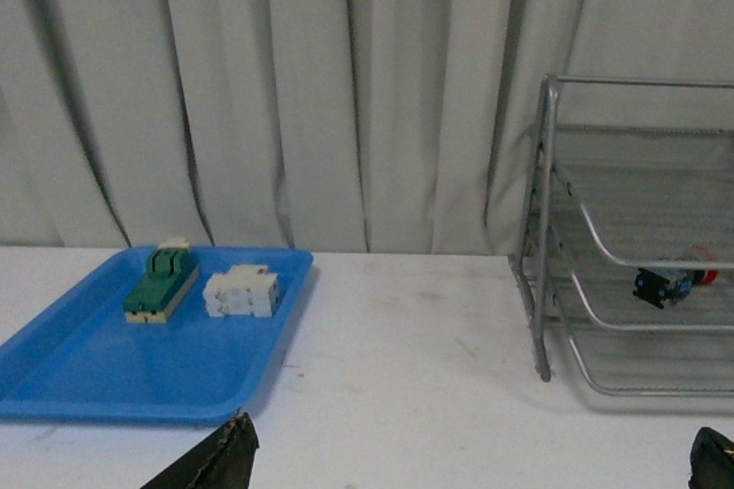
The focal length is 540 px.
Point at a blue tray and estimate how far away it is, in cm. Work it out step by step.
Pixel: (107, 368)
Edges: (20, 330), (281, 337)
Span in the image = sqrt((281 - 20)**2 + (337 - 330)**2) = 261 px
Actual span ~ 27.3 cm
Distance = focal length * actual span / span in the image = 540 * 27.3 / 261 = 56.5 cm
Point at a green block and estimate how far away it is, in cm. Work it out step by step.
Pixel: (160, 286)
Edges: (142, 275), (183, 299)
Span in the image = sqrt((183 - 142)**2 + (299 - 275)**2) = 48 px
Actual span ~ 5.7 cm
Distance = focal length * actual span / span in the image = 540 * 5.7 / 48 = 64.1 cm
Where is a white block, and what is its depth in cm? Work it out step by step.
Pixel: (243, 291)
Edges: (204, 290), (280, 290)
Span in the image = 280 - 204 = 76 px
Actual span ~ 8.6 cm
Distance = focal length * actual span / span in the image = 540 * 8.6 / 76 = 61.1 cm
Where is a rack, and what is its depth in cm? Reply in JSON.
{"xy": [544, 248], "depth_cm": 54.9}
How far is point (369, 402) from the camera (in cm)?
50.6
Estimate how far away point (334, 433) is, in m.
0.470
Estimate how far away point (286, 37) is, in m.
0.602
